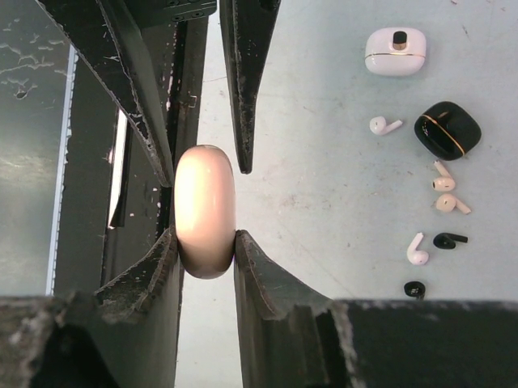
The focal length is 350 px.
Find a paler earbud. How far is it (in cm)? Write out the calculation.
Position in the image: (449, 202)
Opposite edges: (436, 202), (464, 204)
Size in pixels = sqrt((464 - 436)^2 + (204 - 202)^2) = 28 px
Physical size: about 2.6 cm
Distance = focal length * physical size / size in pixels = 350 * 2.6 / 28 = 32.5 cm
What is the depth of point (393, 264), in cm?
34.4
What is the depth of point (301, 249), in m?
0.360
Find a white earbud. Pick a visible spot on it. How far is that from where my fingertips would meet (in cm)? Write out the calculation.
Where the fingertips would meet: at (206, 236), depth: about 14.9 cm
White earbud: at (418, 256), depth: about 32.9 cm
Forward = object depth - fingertip depth = 32.9 - 14.9 = 18.0 cm
Right of the fingertips: about 20.1 cm
Down from the fingertips: about 4.1 cm
Straight-line distance = sqrt(forward^2 + right^2 + down^2) = sqrt(18.0^2 + 20.1^2 + 4.1^2) = 27.3 cm
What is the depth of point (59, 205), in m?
0.405
